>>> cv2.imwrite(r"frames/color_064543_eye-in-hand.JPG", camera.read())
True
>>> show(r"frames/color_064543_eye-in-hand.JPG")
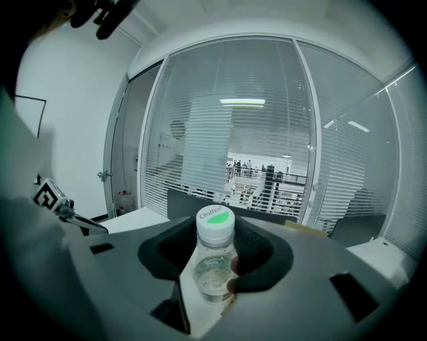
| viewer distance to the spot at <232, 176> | 59.0 centimetres |
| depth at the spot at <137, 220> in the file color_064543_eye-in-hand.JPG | 55.6 centimetres |
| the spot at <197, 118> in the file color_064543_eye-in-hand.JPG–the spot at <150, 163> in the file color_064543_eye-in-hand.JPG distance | 56.7 centimetres |
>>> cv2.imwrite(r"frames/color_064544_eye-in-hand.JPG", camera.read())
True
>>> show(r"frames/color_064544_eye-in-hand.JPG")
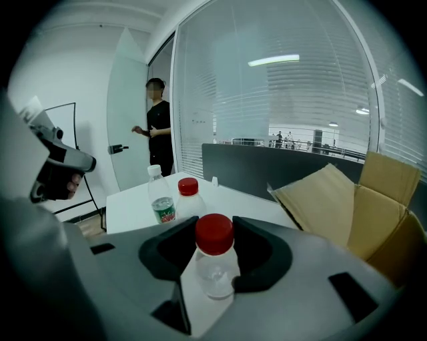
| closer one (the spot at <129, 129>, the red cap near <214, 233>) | the red cap near <214, 233> |
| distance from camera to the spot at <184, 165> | 89.8 centimetres |
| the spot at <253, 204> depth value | 41.4 centimetres |
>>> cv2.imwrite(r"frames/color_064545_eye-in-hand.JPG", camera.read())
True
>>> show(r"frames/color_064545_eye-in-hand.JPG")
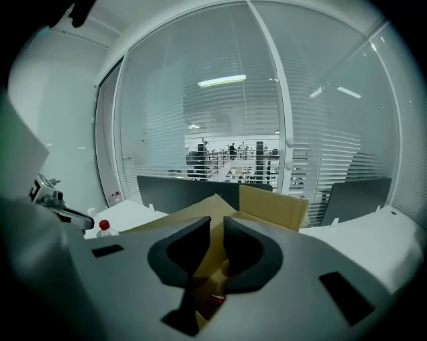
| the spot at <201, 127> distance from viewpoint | 48.6 centimetres |
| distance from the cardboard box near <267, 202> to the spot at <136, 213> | 77.8 centimetres |
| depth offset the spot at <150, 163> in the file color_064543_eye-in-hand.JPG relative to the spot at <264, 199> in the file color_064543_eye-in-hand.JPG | 27.6 centimetres |
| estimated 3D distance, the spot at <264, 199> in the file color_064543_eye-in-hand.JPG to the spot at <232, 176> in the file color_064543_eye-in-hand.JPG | 23.2 centimetres |
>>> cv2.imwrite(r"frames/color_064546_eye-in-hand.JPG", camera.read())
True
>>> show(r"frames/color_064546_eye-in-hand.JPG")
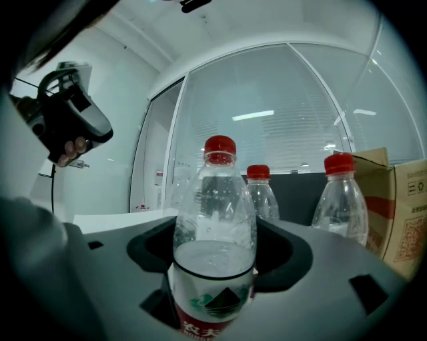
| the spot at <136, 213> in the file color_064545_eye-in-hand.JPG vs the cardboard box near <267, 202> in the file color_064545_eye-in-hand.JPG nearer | the cardboard box near <267, 202> in the file color_064545_eye-in-hand.JPG |
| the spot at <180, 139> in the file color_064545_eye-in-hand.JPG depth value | 53.8 centimetres |
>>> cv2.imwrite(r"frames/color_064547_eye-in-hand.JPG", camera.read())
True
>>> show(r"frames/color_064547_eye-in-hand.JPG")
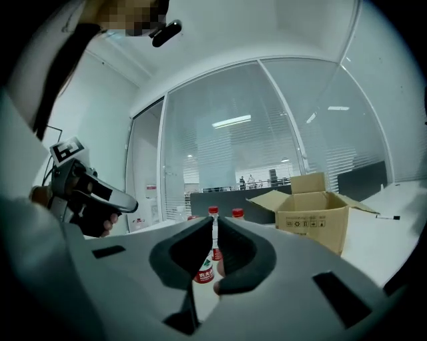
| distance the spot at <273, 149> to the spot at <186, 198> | 83.0 centimetres |
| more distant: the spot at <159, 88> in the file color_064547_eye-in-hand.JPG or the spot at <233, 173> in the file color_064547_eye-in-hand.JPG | the spot at <159, 88> in the file color_064547_eye-in-hand.JPG |
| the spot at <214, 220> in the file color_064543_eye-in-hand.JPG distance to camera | 8.3 centimetres |
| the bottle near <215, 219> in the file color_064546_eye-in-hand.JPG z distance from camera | 6.9 centimetres |
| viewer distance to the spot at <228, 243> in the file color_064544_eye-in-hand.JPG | 7.5 centimetres |
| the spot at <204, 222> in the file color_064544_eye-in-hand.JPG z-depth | 9.0 centimetres |
